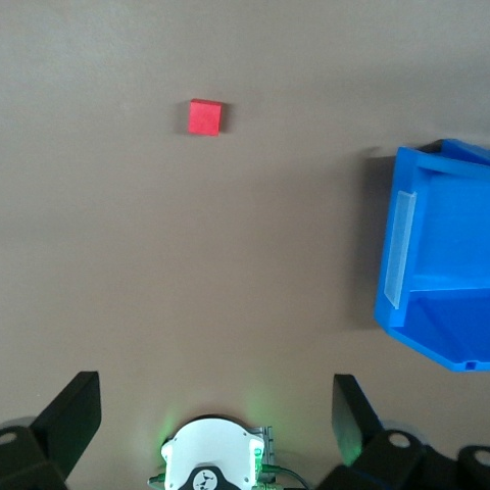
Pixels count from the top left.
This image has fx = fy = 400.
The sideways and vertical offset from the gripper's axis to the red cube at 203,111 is 3.3 centimeters left and 19.0 centimeters up.
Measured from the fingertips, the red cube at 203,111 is 34.9 centimeters away.
